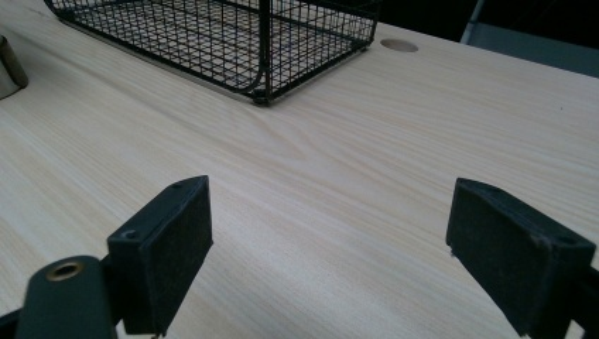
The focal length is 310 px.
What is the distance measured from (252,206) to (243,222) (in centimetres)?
1.2

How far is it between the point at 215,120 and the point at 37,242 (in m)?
0.126

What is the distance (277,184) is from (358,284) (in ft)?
0.239

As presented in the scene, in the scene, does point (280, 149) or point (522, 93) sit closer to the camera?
point (280, 149)

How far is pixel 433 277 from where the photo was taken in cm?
14.1

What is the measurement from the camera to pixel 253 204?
0.548 ft

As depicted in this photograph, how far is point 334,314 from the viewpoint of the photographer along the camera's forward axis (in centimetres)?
12.5

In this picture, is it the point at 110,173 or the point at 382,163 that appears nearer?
the point at 110,173

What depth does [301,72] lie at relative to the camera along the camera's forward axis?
0.291 m

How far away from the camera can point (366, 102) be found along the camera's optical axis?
0.267 metres

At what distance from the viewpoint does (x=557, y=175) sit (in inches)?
8.20

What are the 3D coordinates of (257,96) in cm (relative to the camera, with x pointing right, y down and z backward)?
(-3.2, -5.8, -24.2)

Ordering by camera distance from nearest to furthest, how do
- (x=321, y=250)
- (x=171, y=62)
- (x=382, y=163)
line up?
(x=321, y=250) → (x=382, y=163) → (x=171, y=62)

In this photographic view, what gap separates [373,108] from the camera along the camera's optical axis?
0.851ft

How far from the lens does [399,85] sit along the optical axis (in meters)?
0.299

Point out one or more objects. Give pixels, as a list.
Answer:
- cup (10, 67)

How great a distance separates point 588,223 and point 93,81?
1.198ft

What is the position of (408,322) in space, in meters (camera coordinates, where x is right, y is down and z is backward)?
(0.045, 0.062, -0.125)
